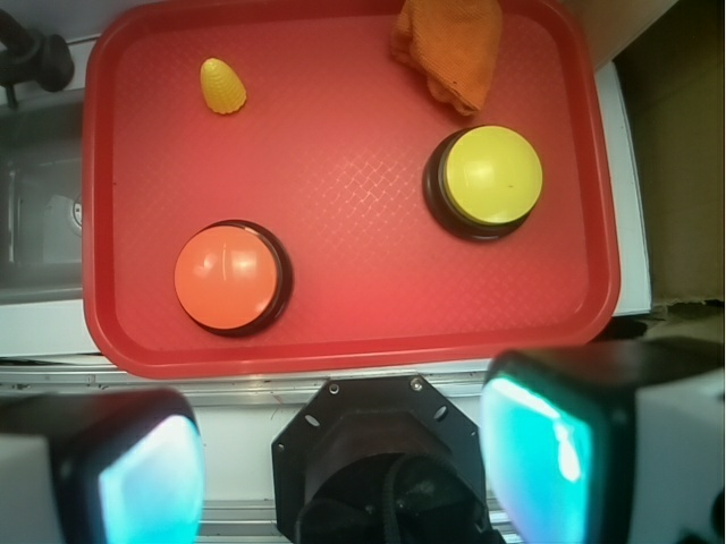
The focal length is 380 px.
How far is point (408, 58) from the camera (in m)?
0.287
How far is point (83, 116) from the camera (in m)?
0.295
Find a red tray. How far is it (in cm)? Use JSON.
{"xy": [340, 340], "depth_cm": 28.5}
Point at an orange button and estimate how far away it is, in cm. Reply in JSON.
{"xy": [230, 277], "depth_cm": 24.9}
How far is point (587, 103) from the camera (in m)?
0.285
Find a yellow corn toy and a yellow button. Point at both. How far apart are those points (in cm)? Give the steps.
Yellow corn toy: at (222, 86), depth: about 27.5 cm
Yellow button: at (490, 179), depth: about 25.4 cm
Offset in the image plane: about 20.6 cm
Depth offset = 27.5 - 25.4 = 2.1 cm
Distance = sqrt(offset in the image plane^2 + depth offset^2) = sqrt(20.6^2 + 2.1^2) = 20.7 cm
